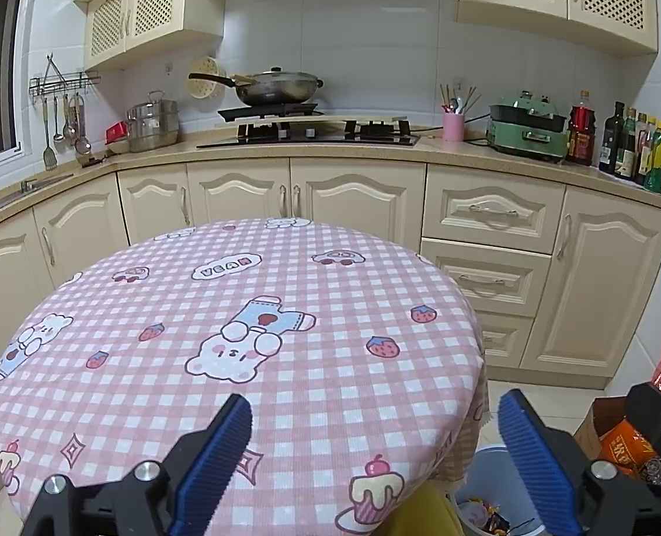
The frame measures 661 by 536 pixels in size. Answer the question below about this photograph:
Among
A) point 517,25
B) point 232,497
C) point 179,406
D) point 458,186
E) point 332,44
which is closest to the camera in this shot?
point 232,497

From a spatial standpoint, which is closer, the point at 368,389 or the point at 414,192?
the point at 368,389

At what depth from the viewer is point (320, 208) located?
108.8cm

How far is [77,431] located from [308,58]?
160.1 cm

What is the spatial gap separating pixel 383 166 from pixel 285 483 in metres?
0.91

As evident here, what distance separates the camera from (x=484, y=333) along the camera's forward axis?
3.605 ft

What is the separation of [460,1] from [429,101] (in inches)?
19.13

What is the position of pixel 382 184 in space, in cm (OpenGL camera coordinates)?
(14.4, 23.9, -99.8)

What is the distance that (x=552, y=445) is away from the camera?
0.07 m

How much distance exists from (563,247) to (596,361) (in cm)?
49.1

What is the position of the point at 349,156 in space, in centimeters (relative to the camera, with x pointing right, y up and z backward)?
(4.8, 31.9, -98.8)

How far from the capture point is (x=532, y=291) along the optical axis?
98.4cm

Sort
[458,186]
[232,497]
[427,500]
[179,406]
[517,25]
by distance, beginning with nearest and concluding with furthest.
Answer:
1. [232,497]
2. [179,406]
3. [427,500]
4. [458,186]
5. [517,25]

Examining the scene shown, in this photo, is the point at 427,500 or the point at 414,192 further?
the point at 414,192

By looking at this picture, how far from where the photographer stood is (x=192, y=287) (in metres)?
0.41

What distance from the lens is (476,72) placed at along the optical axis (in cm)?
122.8

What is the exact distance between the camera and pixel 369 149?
96.2cm

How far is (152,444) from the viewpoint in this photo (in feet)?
0.68

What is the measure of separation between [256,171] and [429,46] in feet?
2.90

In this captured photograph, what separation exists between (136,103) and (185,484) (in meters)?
2.25

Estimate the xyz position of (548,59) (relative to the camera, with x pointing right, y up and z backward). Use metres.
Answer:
(0.849, 0.895, -1.096)

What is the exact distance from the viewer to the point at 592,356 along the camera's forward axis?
3.279 feet
